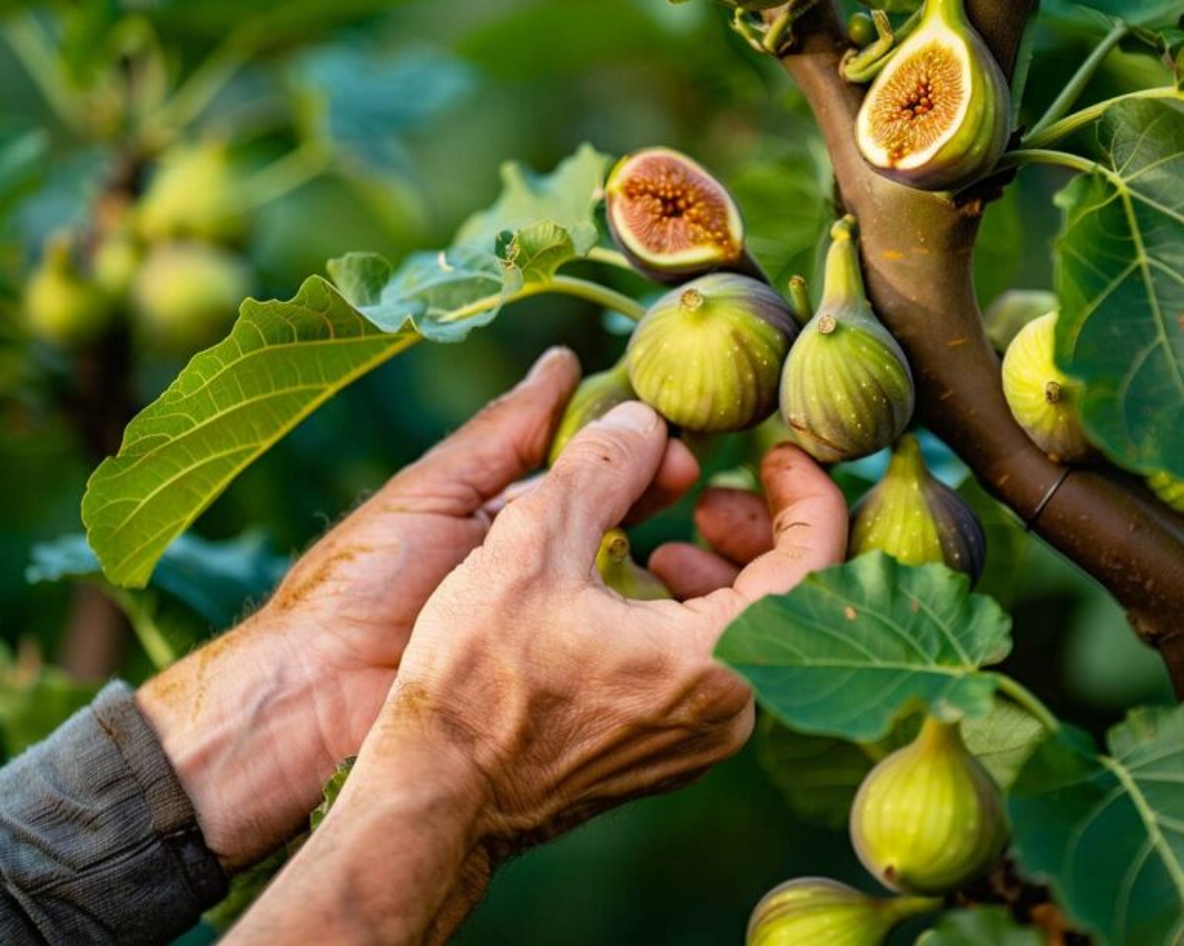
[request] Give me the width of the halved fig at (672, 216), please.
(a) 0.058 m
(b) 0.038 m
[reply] b
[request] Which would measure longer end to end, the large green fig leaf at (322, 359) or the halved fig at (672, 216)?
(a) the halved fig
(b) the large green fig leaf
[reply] b
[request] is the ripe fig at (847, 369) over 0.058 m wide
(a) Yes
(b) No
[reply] b
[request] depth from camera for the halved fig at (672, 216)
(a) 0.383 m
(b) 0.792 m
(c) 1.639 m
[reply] b
